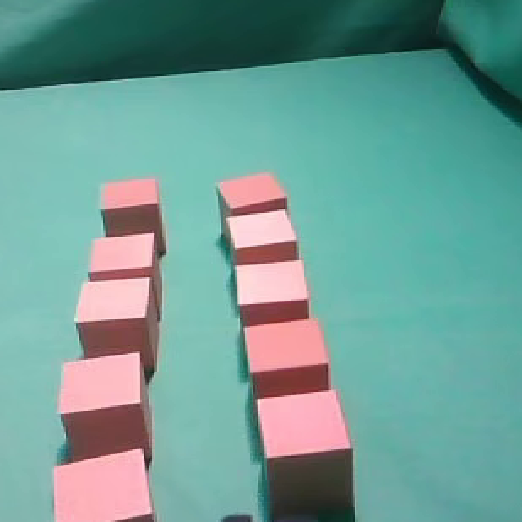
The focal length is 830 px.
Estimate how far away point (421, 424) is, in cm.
31.3
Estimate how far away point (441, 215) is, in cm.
43.8
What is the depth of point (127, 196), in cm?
42.6
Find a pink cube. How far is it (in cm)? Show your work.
Location: (103, 407)
Endpoints: (59, 406), (147, 406)
Apparent size = 147 - 59 = 88 px
Real size ≈ 3.2 cm
Distance = focal length · real size / apparent size = 830 · 3.2 / 88 = 30.2 cm
